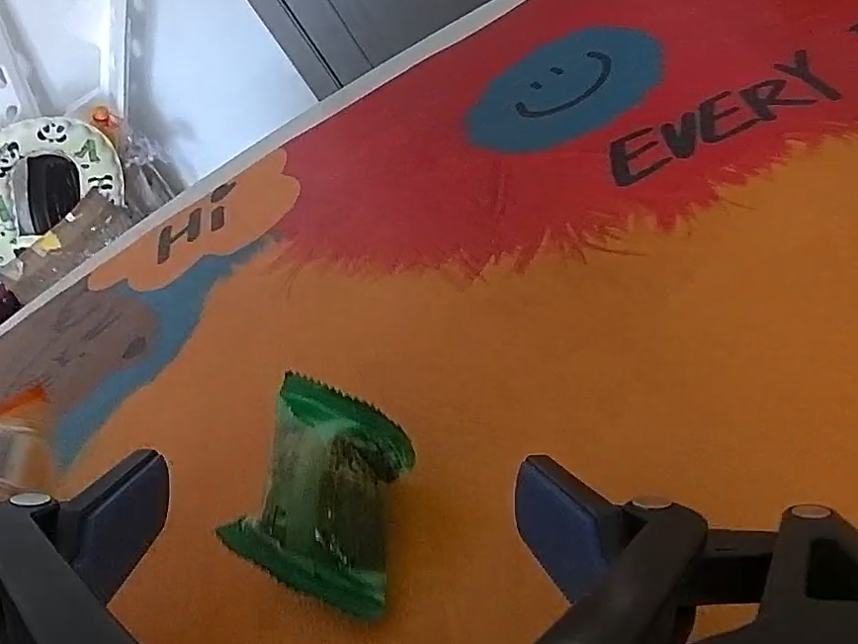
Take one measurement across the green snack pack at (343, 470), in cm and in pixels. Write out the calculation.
Real size ≈ 5.2 cm
Edge pixels: (292, 588), (372, 405)
Size in the image = √((372 − 292)² + (588 − 405)²) = 200 px
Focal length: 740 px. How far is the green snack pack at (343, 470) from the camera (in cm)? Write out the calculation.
Depth = focal length × real size ÷ size in the image = 740 × 5.2 ÷ 200 = 19.2 cm
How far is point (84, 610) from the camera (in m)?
0.07
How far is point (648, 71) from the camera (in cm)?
27.7
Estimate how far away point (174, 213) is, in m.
0.45
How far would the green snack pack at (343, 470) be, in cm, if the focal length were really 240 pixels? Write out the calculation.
Depth = focal length × real size ÷ size in the image = 240 × 5.2 ÷ 200 = 6.2 cm
